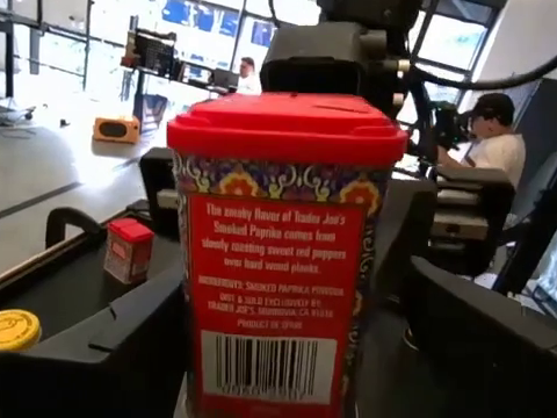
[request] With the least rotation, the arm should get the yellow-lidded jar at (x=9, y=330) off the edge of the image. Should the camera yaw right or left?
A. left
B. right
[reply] B. right
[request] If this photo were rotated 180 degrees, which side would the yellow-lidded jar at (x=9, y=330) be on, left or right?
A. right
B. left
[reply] A. right
